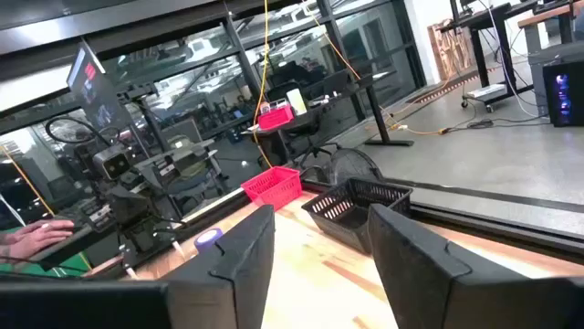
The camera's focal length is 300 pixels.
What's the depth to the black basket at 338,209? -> 528 mm
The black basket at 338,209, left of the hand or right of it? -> Right
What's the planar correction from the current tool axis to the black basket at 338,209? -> Right by 62 mm; down by 205 mm
